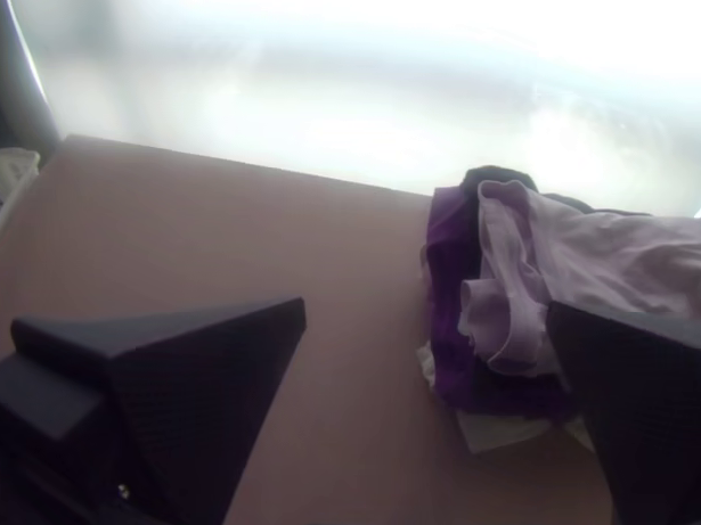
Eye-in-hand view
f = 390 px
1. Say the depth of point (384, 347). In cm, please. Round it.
Close to 50 cm.
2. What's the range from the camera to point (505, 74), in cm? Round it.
Around 52 cm.
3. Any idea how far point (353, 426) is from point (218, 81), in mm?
Best guess: 660 mm.
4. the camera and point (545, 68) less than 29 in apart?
Yes
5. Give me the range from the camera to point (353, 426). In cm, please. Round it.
That's 45 cm.
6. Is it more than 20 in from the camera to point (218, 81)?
Yes
